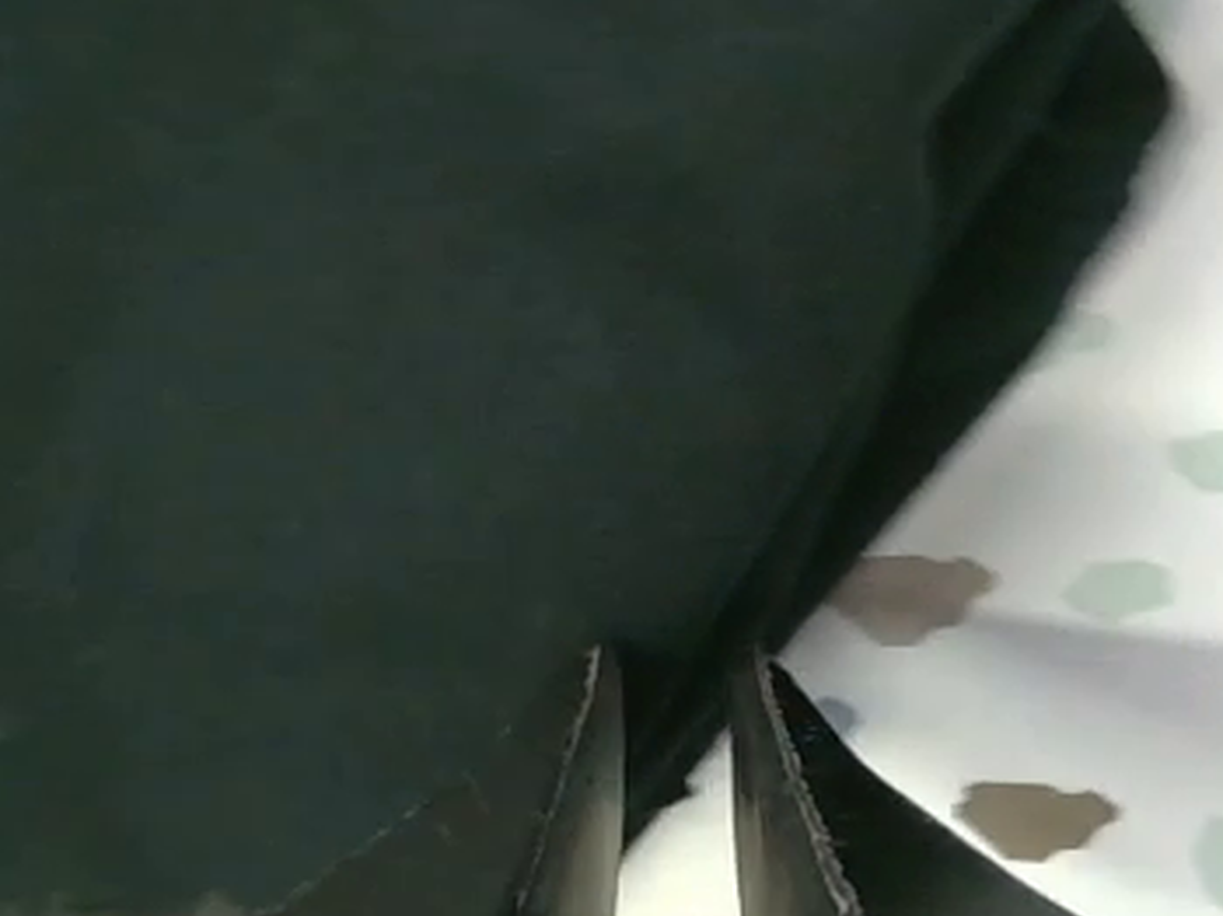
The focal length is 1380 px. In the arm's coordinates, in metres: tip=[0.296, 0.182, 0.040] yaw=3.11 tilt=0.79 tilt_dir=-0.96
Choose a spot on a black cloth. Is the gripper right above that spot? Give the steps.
Black cloth: pixel (263, 204)
Going straight down, the gripper lands at: (735, 646)
Error right in the image ≈ -0.068 m
Error up in the image ≈ 0.049 m
Image right, in the arm's axes = (cos(yaw), sin(yaw)) = (cos(3.11), sin(3.11)) = (-1.000, 0.032)
Image up, in the arm's axes = (-sin(yaw), cos(yaw)) = (-0.032, -1.000)
Move = error right × image right + error up × image up = -0.068 × (-1.000, 0.032) + 0.049 × (-0.032, -1.000) = (0.066, -0.051) m
Goal = tip + move = (0.296, 0.182) + (0.066, -0.051) = (0.362, 0.131) m
Length of the move = √(0.066² + (-0.051)²) = 0.083 m
Lined up (within 0.02 m)? 0.083 ≥ 0.02, so no
